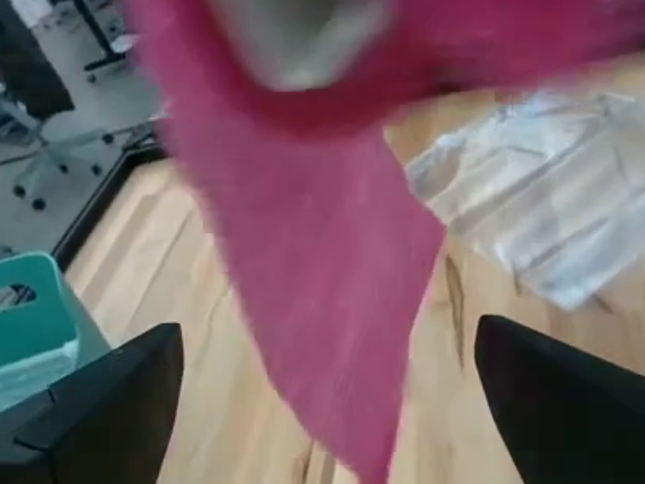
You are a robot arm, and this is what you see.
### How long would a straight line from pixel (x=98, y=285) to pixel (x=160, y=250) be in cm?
That's roughly 7.2 cm.

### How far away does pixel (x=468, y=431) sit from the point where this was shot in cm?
Roughly 29.1 cm from the viewpoint.

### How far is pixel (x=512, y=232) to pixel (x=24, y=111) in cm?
Roughly 284.8 cm in a straight line.

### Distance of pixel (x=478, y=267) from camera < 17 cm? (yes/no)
No

